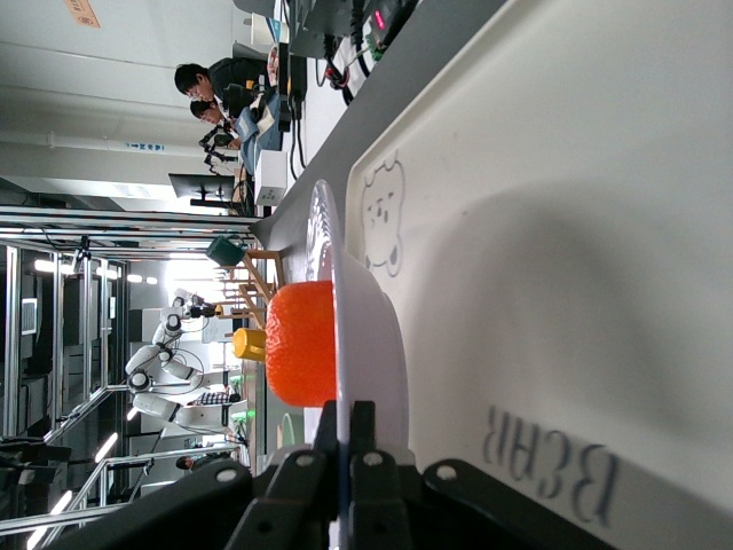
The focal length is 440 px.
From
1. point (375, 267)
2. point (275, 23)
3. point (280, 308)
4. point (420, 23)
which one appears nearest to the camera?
point (280, 308)

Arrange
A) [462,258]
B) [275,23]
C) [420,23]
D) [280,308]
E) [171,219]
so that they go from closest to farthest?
[280,308], [462,258], [420,23], [275,23], [171,219]

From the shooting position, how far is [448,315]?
0.253 metres

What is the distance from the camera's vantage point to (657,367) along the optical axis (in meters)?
0.129

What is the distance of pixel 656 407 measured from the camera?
0.128 metres

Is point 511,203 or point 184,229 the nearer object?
point 511,203

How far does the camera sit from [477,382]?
22.1 centimetres

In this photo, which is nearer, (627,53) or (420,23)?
(627,53)

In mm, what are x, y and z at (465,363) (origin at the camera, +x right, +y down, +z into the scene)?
(50, 46, 232)

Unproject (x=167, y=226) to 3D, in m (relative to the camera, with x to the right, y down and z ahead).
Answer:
(-0.623, -0.155, 1.360)

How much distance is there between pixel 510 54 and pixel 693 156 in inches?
4.22

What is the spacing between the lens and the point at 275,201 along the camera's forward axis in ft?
3.871

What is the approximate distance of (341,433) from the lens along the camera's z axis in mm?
134

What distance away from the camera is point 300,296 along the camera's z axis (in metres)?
0.196

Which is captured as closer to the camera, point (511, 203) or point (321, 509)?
point (321, 509)

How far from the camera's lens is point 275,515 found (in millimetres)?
90

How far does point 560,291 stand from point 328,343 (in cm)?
9.4

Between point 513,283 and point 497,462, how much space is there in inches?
3.25

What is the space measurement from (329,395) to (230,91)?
1308 mm

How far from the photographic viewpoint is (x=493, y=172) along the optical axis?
0.213 m

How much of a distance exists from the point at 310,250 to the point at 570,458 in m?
0.183

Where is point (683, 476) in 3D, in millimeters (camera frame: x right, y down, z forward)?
(86, 55, 120)

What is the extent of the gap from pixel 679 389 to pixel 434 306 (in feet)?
0.515
